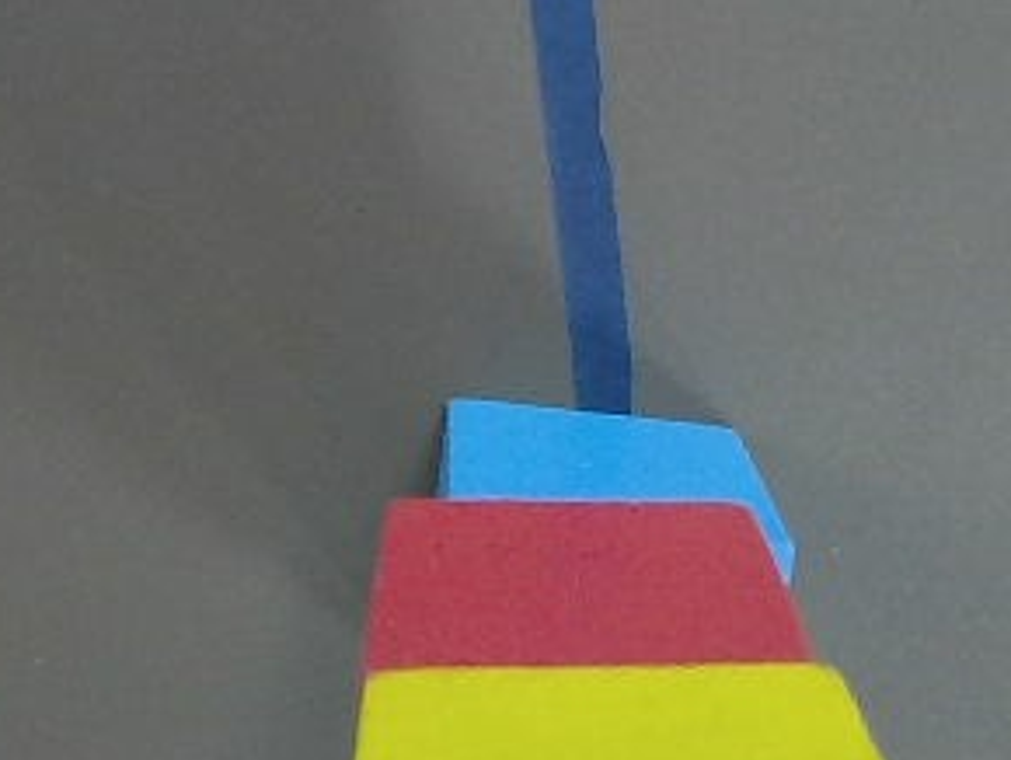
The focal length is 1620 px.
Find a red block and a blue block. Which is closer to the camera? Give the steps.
Red block: pixel (521, 580), depth ~ 19.2 cm
Blue block: pixel (503, 447), depth ~ 24.8 cm
Comparison: 19.2 < 24.8
Answer: red block
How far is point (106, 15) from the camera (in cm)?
25.2
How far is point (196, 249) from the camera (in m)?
0.260
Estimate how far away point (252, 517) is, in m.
0.269
